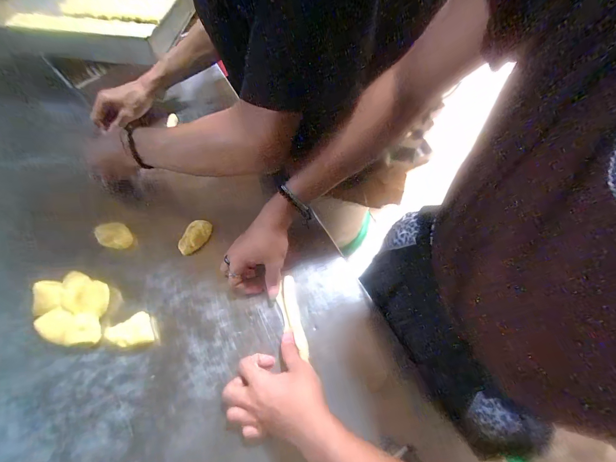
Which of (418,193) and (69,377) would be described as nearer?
(69,377)

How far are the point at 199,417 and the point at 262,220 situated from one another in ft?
0.849

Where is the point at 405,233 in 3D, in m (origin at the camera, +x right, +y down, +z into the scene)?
(0.136, 0.003, 0.416)

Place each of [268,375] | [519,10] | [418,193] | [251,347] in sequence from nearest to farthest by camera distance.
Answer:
[519,10] → [268,375] → [251,347] → [418,193]

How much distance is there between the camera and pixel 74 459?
0.351 meters

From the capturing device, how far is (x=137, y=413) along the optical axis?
0.372 metres

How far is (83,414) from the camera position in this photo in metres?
0.374

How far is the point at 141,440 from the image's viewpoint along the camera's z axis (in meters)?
0.359

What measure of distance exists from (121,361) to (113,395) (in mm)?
40

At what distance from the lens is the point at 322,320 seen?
419 millimetres

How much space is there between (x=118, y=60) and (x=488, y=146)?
0.774 meters

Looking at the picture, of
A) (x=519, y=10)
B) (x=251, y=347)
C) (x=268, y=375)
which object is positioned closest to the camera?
(x=519, y=10)

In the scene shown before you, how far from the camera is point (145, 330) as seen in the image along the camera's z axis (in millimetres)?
410

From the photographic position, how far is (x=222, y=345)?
0.409 meters

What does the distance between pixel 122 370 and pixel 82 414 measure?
0.062 meters

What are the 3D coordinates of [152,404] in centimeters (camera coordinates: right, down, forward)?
(-19.7, 21.9, 37.6)

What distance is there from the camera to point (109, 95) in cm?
54.4

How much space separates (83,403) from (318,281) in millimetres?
341

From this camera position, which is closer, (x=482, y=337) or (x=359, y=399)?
(x=482, y=337)

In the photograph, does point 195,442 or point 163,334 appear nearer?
point 195,442

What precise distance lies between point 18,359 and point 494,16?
676 mm

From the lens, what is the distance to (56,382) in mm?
391

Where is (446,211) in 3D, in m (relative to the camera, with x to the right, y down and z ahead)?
(0.157, -0.022, 0.336)
